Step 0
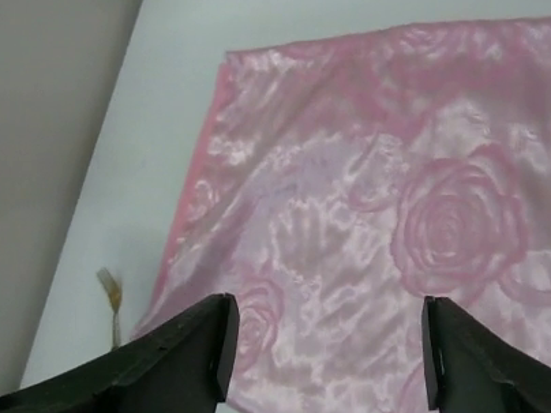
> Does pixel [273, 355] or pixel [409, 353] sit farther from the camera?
Pixel [273, 355].
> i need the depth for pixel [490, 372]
84 mm.
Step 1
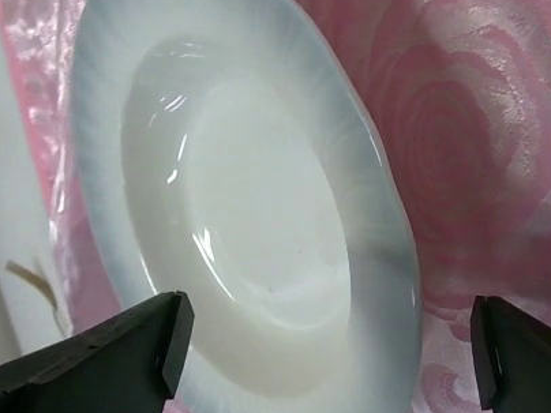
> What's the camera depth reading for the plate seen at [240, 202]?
239 mm.
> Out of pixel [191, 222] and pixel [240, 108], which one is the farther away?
Pixel [191, 222].
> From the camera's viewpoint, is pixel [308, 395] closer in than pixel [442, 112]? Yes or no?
No.
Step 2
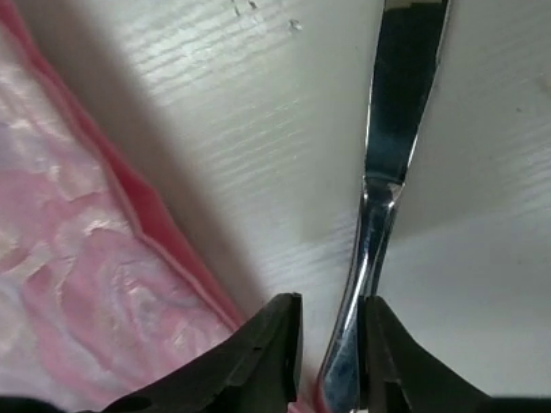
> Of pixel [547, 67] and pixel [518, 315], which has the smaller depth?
Pixel [547, 67].
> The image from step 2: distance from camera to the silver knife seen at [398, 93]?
136 mm.
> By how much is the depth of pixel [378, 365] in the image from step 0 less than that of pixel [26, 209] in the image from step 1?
88 mm.
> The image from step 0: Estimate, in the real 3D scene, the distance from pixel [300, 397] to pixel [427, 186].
214 mm.
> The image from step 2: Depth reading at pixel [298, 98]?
145 mm.
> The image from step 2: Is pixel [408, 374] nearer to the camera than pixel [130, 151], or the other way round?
Pixel [408, 374].
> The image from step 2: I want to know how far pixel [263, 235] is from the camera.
165 mm.
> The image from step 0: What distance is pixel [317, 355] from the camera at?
467 mm.
